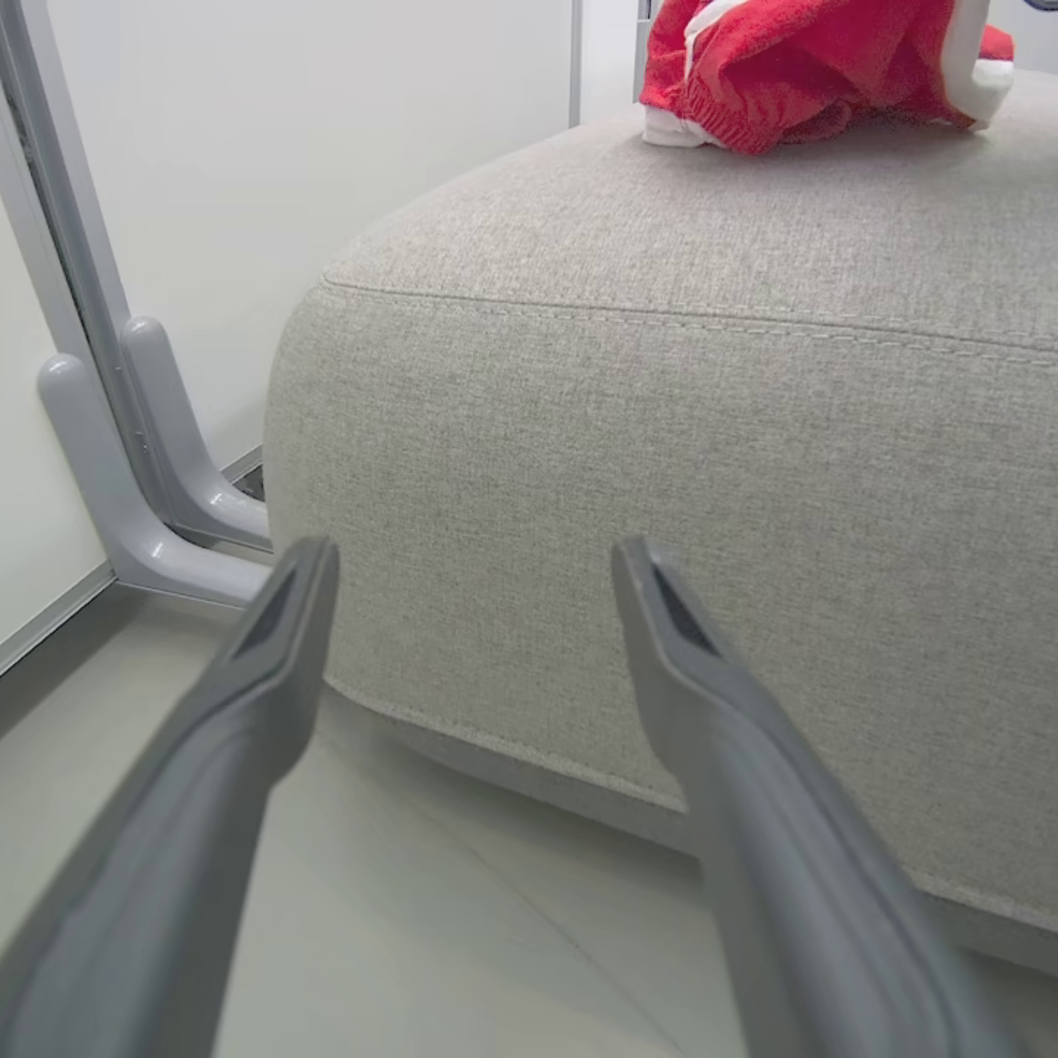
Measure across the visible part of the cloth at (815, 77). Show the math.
Actual span ≈ 15.2 cm
Endpoints: (645, 77), (1011, 77)
Span in the image = 1011 - 645 = 366 px
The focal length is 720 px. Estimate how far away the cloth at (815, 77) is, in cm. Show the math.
Depth = focal length · actual span / span in the image = 720 · 15.2 / 366 = 29.9 cm
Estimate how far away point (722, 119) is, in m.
0.30
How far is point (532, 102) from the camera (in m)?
1.26
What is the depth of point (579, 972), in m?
0.39
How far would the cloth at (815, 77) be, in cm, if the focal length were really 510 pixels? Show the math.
Depth = focal length · actual span / span in the image = 510 · 15.2 / 366 = 21.2 cm
